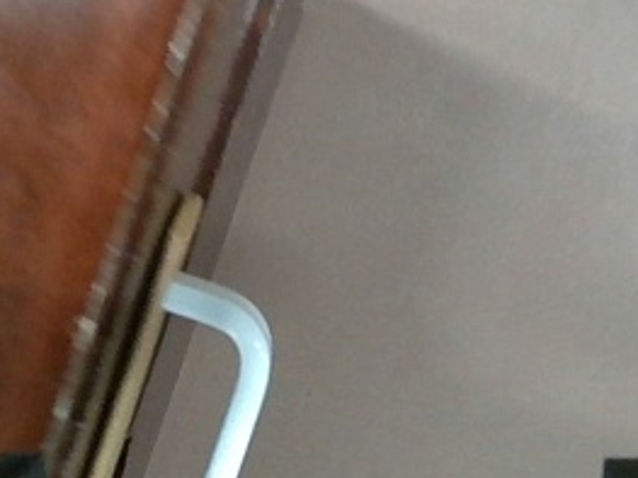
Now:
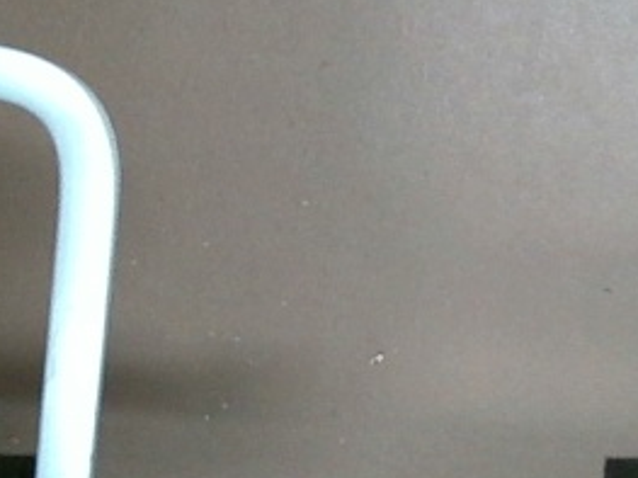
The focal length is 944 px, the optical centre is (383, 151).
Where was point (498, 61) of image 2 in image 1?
out of view
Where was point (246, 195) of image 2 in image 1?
[565, 372]
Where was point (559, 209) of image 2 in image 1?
out of view
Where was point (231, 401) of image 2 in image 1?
out of view
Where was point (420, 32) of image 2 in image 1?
out of view
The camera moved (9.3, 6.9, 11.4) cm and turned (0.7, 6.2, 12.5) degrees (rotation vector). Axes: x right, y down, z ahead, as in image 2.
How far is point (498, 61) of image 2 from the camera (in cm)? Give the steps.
Match in image 1: out of view, so can't triangulate
Estimated depth ≈ 29.1 cm
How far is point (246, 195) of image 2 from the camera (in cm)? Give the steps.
Match in image 1: (565, 372)
Lens distortion: small
With the camera's turn undone = (565, 372) rotated by (-0.7, -6.2, -12.5) degrees = (506, 347)
Shift in x = 506 - 246 = 260 px
Pixels from centre = 506 - 383 = 123 px
Depth = (focal length · move right - pixels from centre · move ahead) / shift = (944 · 9.3 - 123 · 11.4) / 260 = (8779.2 - 1402.2) / 260 = 7377 / 260 = 28.4 cm
